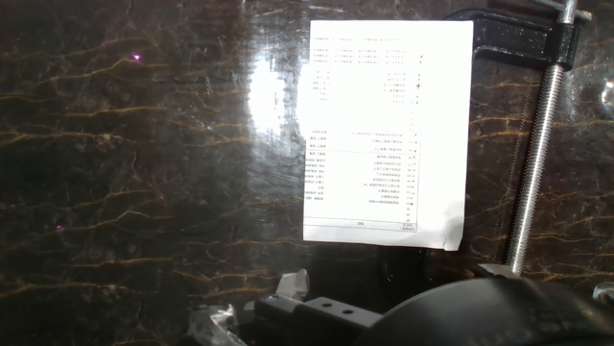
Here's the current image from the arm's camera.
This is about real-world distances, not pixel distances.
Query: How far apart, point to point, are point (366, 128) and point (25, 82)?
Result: About 33.4cm
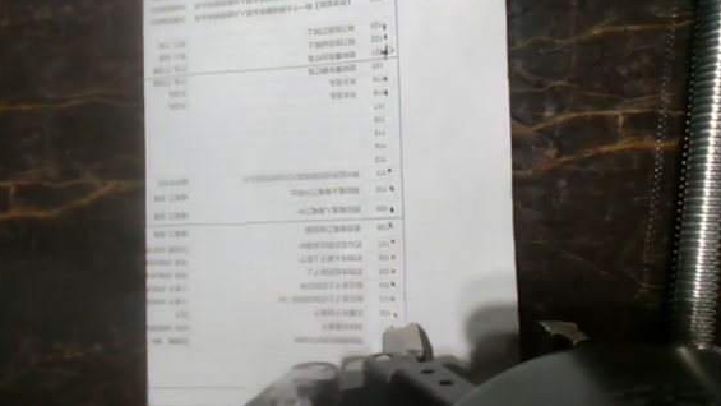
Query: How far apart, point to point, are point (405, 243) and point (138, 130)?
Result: About 12.5cm
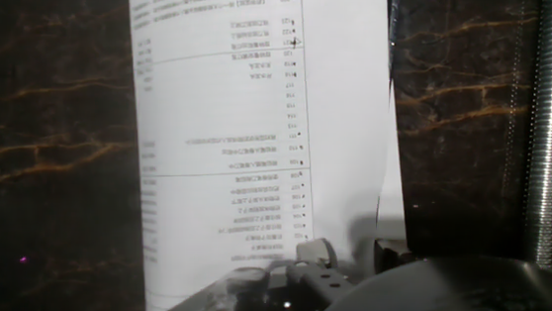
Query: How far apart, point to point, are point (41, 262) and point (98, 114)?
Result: About 9.6cm
